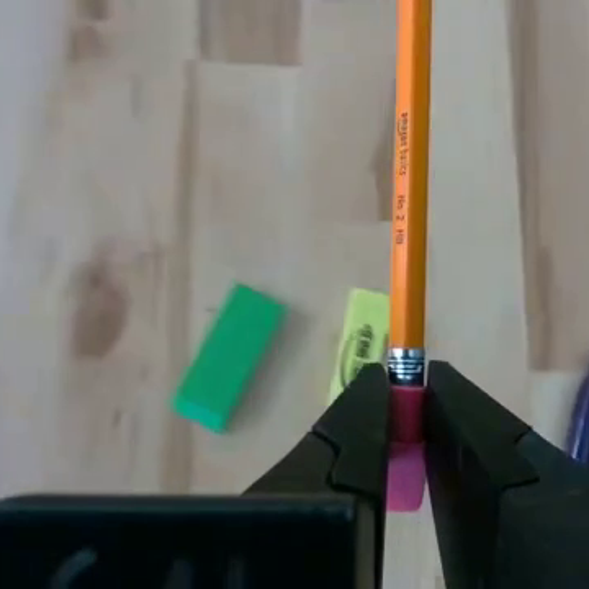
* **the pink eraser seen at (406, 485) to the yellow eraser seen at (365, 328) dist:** 10.3 cm.
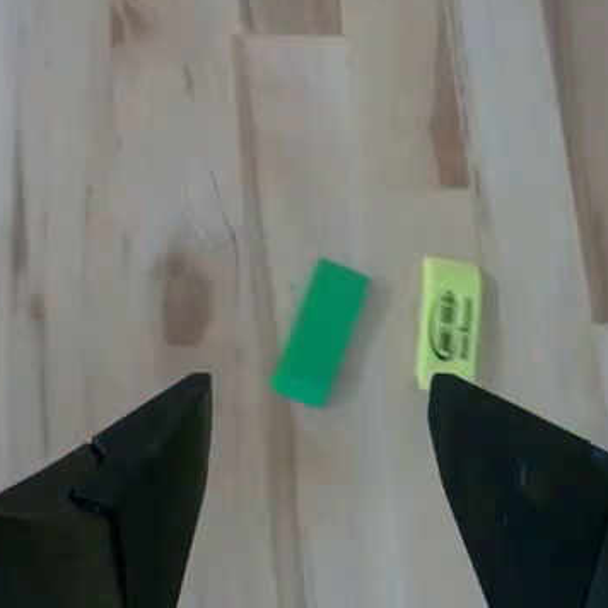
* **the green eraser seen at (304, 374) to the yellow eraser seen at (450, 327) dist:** 5.7 cm.
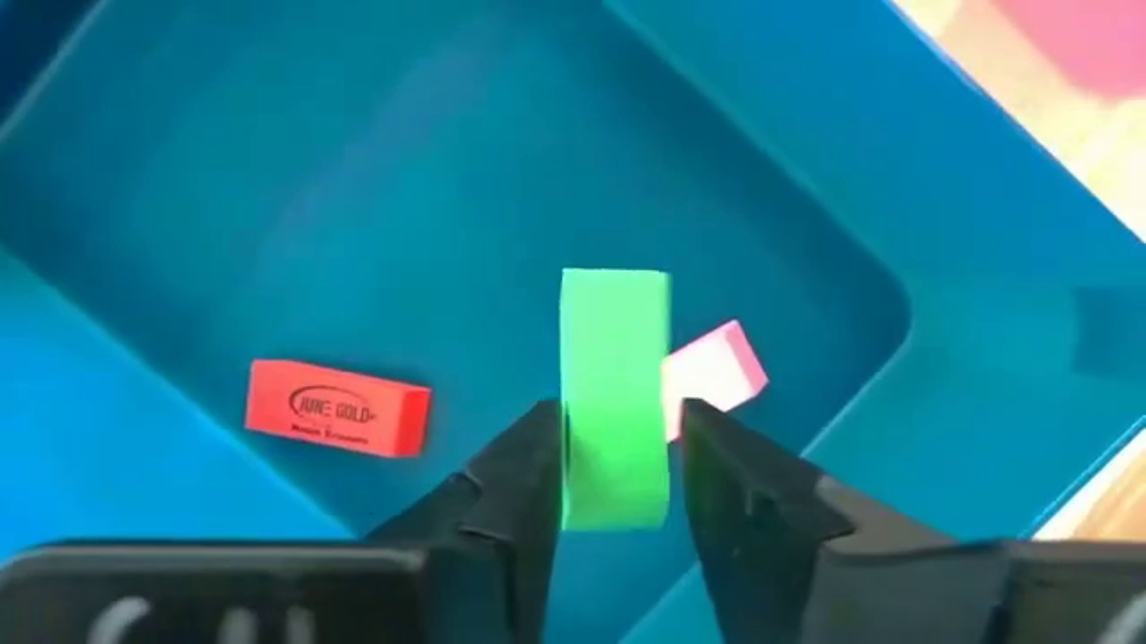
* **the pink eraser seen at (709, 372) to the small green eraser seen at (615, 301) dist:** 7.0 cm.
